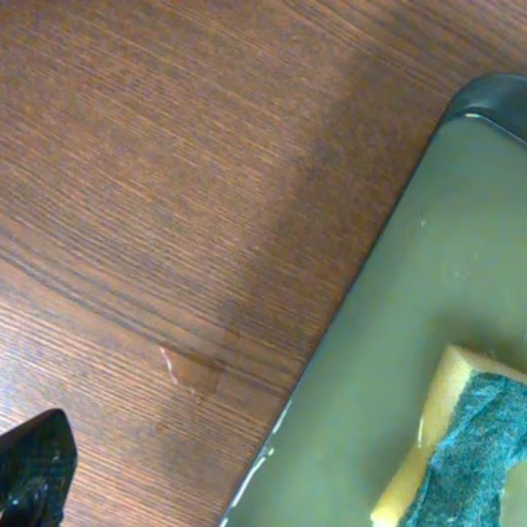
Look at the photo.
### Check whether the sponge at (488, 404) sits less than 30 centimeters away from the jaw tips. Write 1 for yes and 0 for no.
1

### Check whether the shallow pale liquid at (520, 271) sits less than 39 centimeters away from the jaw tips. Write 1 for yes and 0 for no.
1

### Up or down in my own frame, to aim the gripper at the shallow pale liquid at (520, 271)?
down

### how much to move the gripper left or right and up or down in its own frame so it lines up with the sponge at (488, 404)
7.6 centimeters to the right / 7.2 centimeters down

